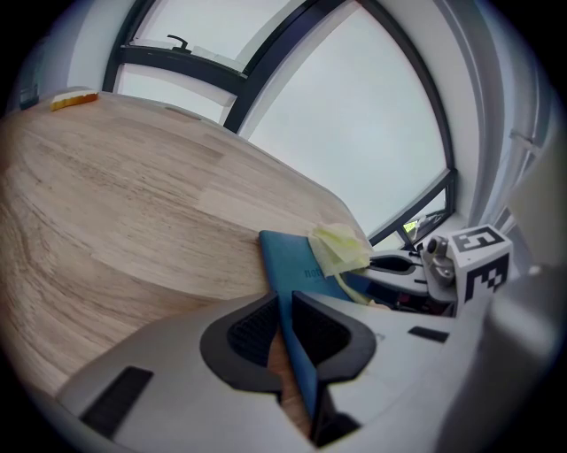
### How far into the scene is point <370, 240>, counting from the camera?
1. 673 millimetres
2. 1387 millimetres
2.

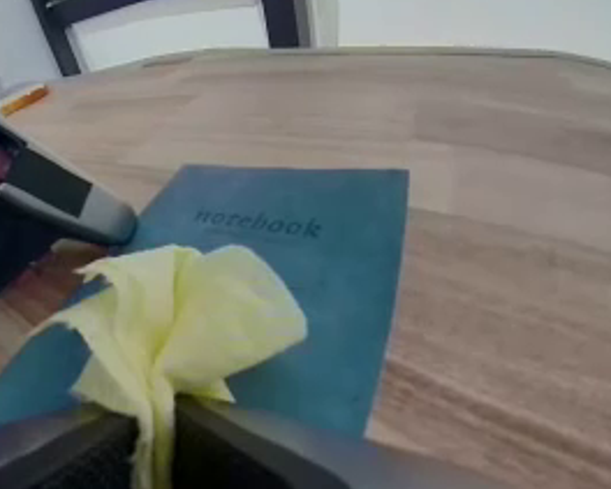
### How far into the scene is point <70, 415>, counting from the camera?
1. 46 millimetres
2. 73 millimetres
2.

